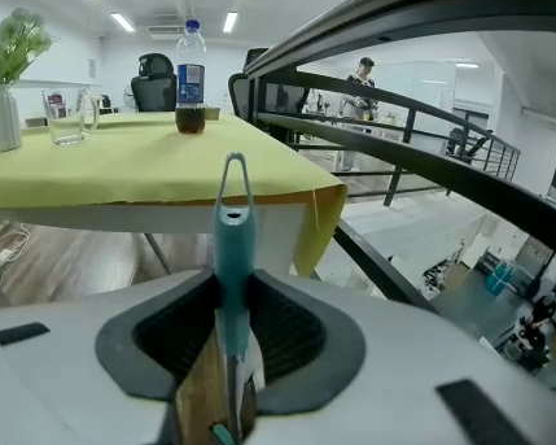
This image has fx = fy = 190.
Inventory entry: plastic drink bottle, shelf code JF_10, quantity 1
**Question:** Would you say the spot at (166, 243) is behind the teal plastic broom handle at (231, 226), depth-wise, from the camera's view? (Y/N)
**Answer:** Y

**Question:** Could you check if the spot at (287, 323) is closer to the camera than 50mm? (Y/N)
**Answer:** N

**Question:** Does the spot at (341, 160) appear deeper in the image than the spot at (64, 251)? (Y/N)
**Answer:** Y

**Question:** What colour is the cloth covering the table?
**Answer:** Yellow-green

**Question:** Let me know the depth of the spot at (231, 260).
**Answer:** Around 99mm

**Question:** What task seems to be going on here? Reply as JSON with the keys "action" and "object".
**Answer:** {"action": "holding in a gripper", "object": "utensil with a teal handle and a hanging loop"}

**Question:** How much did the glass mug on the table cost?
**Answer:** Can't tell from the photo

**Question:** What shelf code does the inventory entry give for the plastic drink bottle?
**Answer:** The shelf code for the plastic drink bottle is JF_10.

